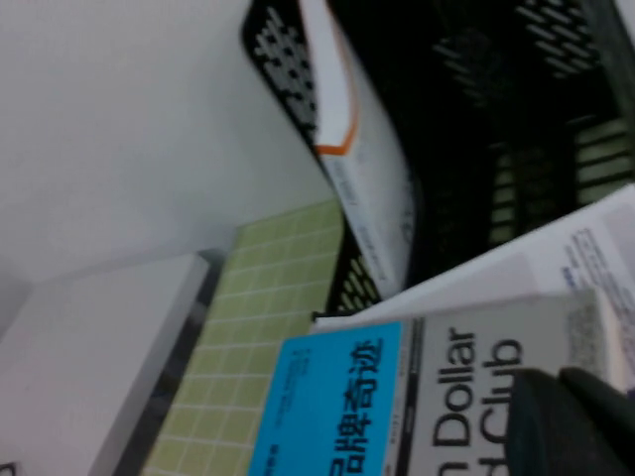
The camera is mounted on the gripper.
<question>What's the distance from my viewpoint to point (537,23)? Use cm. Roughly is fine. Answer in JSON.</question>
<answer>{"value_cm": 51}</answer>
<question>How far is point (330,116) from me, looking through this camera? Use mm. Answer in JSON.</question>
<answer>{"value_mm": 371}</answer>
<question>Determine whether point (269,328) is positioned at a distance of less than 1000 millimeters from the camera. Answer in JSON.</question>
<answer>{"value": true}</answer>
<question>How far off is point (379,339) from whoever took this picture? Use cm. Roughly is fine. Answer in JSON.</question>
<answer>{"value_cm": 37}</answer>
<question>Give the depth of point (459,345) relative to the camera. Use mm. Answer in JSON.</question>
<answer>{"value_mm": 332}</answer>
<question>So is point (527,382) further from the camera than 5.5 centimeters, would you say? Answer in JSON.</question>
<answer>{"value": true}</answer>
